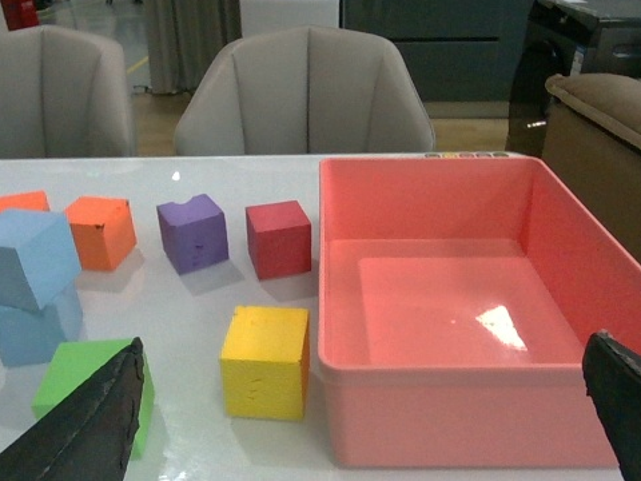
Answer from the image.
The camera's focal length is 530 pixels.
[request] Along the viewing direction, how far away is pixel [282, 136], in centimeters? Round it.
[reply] Somewhere near 105 centimeters.
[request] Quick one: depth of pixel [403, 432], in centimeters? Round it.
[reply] Estimated at 35 centimeters.
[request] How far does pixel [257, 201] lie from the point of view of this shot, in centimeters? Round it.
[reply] 73 centimeters or so.
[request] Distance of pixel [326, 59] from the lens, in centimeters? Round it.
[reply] Pixel [326, 59] sits about 102 centimeters away.
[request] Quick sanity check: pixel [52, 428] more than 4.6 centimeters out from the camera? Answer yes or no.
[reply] Yes
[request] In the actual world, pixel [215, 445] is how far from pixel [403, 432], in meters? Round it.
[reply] Roughly 0.14 meters in a straight line.
